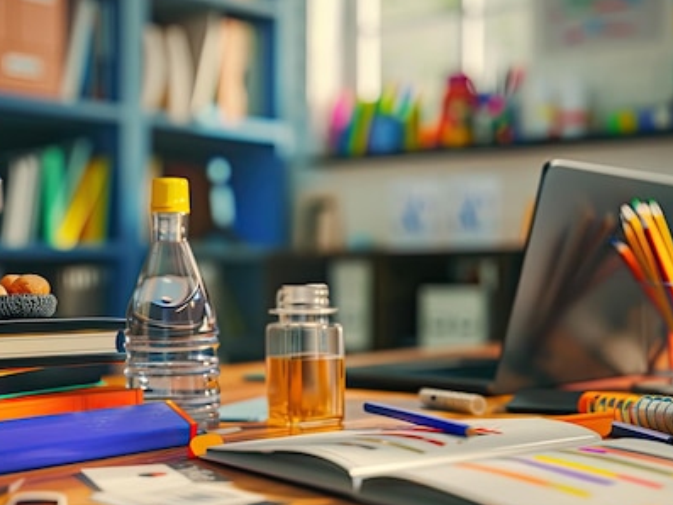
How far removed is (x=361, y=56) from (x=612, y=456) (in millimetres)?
3897

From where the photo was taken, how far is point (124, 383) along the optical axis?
112 centimetres

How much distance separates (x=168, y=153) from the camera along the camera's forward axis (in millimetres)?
4291

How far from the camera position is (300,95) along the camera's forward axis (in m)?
4.49

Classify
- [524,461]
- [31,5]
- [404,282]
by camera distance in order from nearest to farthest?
1. [524,461]
2. [31,5]
3. [404,282]

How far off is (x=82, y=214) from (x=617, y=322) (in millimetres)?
2473

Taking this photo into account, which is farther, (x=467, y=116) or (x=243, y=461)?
(x=467, y=116)

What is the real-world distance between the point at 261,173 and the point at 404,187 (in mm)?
552

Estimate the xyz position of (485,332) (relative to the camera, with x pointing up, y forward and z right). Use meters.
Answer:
(-0.25, 3.70, 0.46)

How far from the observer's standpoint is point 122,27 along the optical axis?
12.0 feet

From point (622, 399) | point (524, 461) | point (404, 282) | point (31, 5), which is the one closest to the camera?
point (524, 461)

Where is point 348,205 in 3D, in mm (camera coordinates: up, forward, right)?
(174, 4387, 44)

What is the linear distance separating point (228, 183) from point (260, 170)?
5.2 inches

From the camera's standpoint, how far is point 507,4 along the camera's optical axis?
4.22 meters

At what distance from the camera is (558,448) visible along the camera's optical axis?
2.72 ft

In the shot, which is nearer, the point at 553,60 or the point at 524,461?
the point at 524,461

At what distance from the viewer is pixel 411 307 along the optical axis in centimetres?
403

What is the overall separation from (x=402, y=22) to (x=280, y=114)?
0.59 metres

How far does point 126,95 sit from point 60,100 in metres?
0.27

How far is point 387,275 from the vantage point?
3930 mm

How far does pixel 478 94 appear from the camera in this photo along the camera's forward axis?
413cm

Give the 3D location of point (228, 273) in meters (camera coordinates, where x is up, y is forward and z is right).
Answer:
(-0.08, 4.32, -0.40)

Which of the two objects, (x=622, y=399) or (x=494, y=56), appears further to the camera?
(x=494, y=56)
